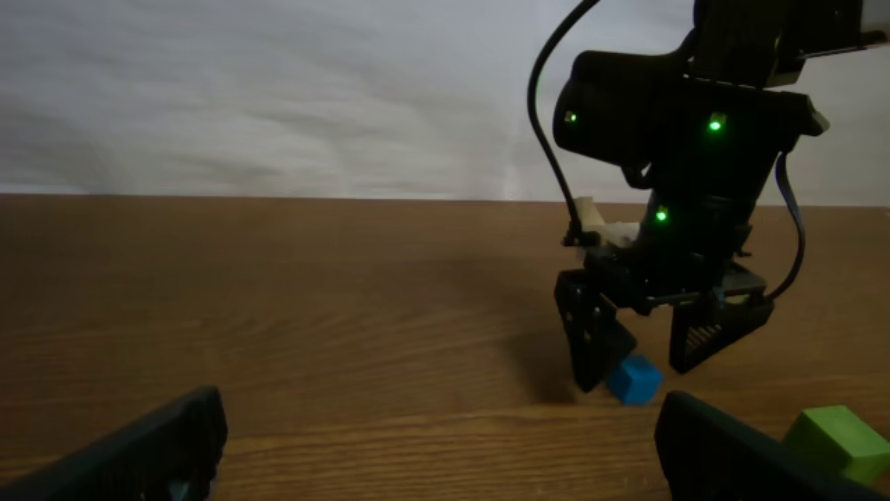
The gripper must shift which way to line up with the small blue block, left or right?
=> right
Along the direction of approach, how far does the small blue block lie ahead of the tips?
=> 0.198 metres
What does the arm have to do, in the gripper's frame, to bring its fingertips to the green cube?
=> right: 0.186 metres, down: 0.103 metres, forward: 0.095 metres
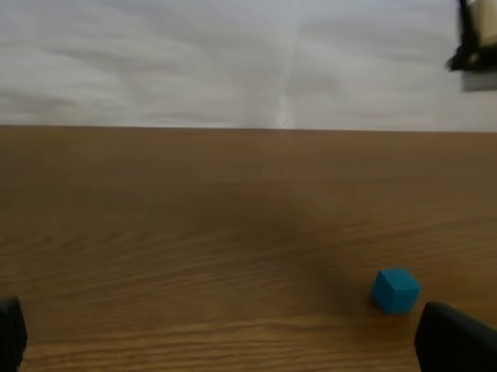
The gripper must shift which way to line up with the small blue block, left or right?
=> right
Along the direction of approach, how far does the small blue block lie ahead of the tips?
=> 0.200 metres
